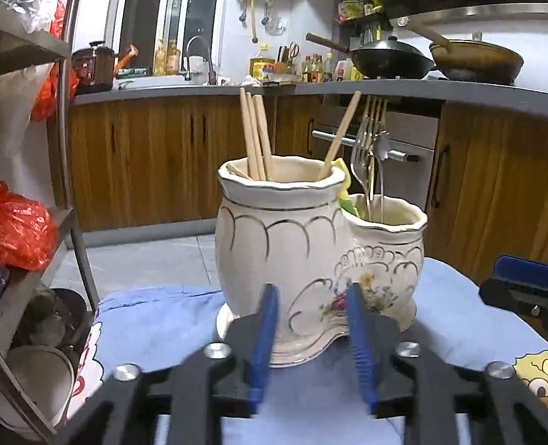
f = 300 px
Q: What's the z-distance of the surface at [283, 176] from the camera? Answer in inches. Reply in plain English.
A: From where the picture was taken, the surface at [283, 176] is about 9.2 inches away.
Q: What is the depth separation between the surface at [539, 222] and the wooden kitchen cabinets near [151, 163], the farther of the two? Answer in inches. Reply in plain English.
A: Taking the surface at [539, 222] as the reference, the wooden kitchen cabinets near [151, 163] are farther away by 40.1 inches.
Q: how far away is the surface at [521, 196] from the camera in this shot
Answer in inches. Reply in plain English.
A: Judging by eye, the surface at [521, 196] is 16.1 inches from the camera.
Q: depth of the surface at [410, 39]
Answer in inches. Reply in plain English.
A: The surface at [410, 39] has a depth from the camera of 47.4 inches.
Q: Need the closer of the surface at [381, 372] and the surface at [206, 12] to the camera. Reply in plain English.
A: Comparing the surface at [381, 372] with the surface at [206, 12], the nearer to the camera is the surface at [381, 372].
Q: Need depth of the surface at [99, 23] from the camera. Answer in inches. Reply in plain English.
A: Along the camera's viewing axis, the surface at [99, 23] is 52.0 inches out.
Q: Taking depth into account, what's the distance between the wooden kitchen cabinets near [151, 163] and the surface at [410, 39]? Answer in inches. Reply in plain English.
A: The 3D distance between the wooden kitchen cabinets near [151, 163] and the surface at [410, 39] comes to 56.3 inches.
